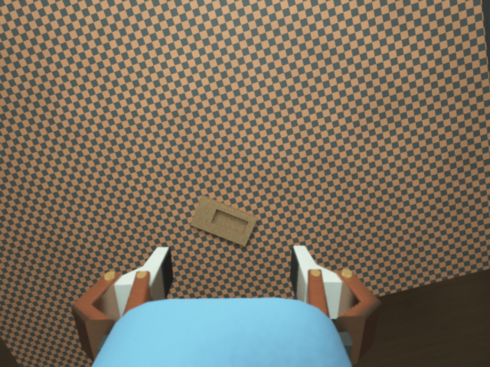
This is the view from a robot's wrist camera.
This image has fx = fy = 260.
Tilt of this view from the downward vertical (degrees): 14
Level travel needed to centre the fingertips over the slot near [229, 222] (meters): 0.056
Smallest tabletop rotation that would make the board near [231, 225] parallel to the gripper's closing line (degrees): 23
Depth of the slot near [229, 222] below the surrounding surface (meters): 0.009
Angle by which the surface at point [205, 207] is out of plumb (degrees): 90
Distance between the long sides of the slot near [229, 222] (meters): 0.022
